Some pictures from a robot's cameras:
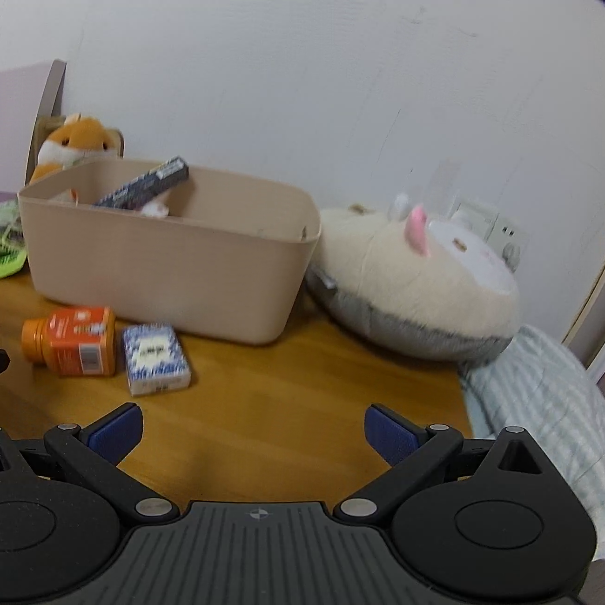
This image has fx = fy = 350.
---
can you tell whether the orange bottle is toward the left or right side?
Left.
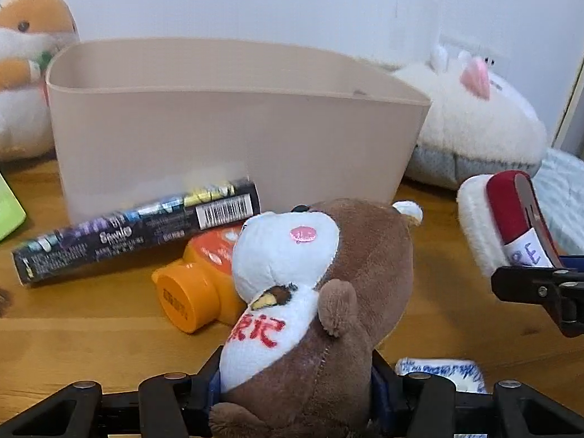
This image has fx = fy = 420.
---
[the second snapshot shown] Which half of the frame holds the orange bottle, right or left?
Left.
